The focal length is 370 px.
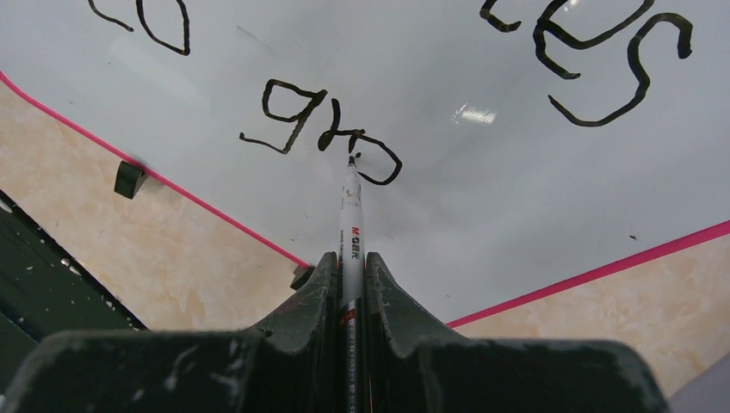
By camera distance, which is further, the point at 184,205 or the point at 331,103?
the point at 184,205

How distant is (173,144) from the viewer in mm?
226

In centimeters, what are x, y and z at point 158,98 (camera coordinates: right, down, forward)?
(-11.2, -6.0, 19.9)

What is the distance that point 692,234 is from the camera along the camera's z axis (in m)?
0.151

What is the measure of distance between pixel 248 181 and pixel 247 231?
0.192 feet

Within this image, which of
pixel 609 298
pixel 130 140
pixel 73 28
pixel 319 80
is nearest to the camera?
pixel 319 80

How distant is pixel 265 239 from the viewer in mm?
275

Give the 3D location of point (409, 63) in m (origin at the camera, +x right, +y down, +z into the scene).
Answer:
(0.016, -0.054, 0.138)

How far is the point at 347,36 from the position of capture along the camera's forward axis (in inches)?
5.45

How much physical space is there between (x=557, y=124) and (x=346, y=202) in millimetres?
87

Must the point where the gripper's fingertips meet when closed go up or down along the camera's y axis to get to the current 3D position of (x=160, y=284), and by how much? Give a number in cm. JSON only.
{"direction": "down", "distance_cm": 4.1}

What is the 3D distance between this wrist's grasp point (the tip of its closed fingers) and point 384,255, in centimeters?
9.2

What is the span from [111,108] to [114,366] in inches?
9.47

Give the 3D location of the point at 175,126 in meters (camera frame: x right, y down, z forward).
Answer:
(-0.109, -0.048, 0.212)

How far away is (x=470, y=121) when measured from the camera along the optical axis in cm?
14.7

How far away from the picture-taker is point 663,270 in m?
0.352

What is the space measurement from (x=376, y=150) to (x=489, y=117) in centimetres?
5.4

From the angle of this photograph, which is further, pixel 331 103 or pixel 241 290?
pixel 241 290

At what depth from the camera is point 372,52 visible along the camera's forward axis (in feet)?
0.458

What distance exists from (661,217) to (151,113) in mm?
257

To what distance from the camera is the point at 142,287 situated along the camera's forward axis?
30.2 cm

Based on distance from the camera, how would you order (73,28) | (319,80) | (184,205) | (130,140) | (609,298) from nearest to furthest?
(319,80) → (73,28) → (130,140) → (184,205) → (609,298)

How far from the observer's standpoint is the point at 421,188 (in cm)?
18.3

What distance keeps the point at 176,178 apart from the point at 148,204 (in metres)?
0.057

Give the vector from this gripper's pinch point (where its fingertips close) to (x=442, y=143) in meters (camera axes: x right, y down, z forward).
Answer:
(0.037, -0.049, 0.011)

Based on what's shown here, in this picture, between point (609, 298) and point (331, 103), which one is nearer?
point (331, 103)

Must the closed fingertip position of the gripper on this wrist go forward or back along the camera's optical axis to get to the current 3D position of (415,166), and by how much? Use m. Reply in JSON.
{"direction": "forward", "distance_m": 0.026}
